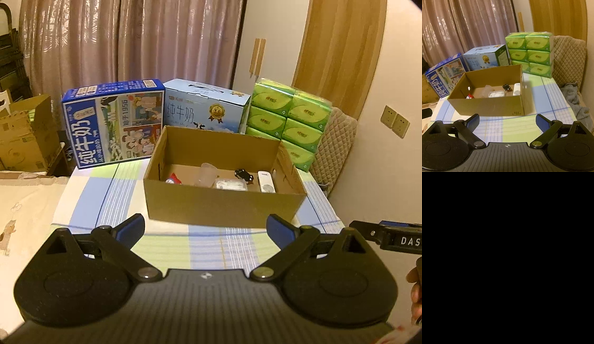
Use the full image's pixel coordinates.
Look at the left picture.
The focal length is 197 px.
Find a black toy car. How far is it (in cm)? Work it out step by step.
Pixel: (244, 175)
Edges: (235, 170), (253, 181)
Span in the image = √((253 - 235)² + (181 - 170)²) = 21 px
Real span ≈ 6.3 cm
Distance from the camera = focal length · real span / span in the image = 197 · 6.3 / 21 = 59.1 cm
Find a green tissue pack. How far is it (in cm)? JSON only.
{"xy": [289, 122], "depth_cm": 57.8}
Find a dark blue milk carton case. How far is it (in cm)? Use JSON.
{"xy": [113, 124], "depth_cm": 47.0}
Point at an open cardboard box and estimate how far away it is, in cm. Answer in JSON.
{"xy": [224, 204], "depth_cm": 37.8}
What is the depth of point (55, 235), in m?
0.071
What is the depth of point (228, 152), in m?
0.550
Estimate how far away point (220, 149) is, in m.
0.545
